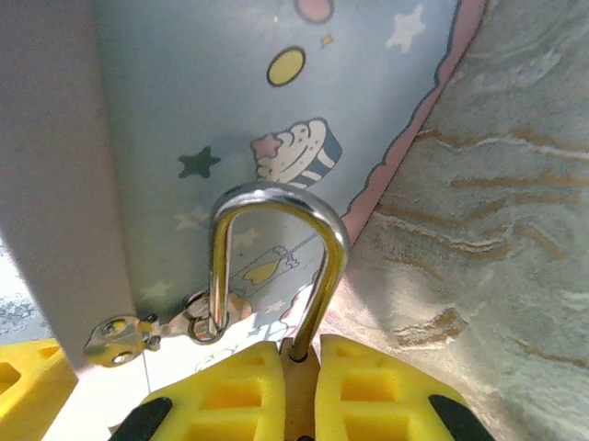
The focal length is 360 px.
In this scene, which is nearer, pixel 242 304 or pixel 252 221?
pixel 252 221

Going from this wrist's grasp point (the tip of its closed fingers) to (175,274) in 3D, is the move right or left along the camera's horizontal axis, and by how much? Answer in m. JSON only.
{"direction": "left", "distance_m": 0.028}

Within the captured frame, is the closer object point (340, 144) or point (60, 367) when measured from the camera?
point (340, 144)

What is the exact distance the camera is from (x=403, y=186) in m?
0.083

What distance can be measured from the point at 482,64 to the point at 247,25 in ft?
0.134

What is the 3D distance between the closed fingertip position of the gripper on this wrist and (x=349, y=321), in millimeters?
26

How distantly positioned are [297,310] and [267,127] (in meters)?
0.074

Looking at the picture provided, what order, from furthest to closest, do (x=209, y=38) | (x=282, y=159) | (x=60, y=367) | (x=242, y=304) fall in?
(x=60, y=367), (x=242, y=304), (x=282, y=159), (x=209, y=38)

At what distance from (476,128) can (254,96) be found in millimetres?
40

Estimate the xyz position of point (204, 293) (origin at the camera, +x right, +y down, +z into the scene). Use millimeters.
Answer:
(-23, 18, 90)

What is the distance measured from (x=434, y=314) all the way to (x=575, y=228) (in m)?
0.036

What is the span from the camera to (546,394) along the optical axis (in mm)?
62

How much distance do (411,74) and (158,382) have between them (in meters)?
0.107

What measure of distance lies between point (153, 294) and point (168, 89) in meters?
0.048

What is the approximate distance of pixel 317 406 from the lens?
6.1 cm

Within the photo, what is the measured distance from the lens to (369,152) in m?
0.077

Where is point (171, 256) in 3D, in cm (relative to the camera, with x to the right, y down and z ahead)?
(-2.6, 0.7, 7.5)

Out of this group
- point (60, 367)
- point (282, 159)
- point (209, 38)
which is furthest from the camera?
point (60, 367)

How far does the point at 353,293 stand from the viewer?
10.9 centimetres

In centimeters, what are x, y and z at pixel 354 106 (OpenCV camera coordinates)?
(1.1, -2.1, 6.6)

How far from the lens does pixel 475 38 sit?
62 millimetres

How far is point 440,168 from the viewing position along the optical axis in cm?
7.3

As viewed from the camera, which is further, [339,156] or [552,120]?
[339,156]

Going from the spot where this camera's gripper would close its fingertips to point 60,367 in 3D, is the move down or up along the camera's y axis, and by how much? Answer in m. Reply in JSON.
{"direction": "down", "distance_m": 0.019}

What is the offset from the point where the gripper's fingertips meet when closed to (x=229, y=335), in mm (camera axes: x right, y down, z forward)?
(-21, 0, 17)

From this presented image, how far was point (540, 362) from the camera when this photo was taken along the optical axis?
6.2cm

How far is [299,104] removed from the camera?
0.061 meters
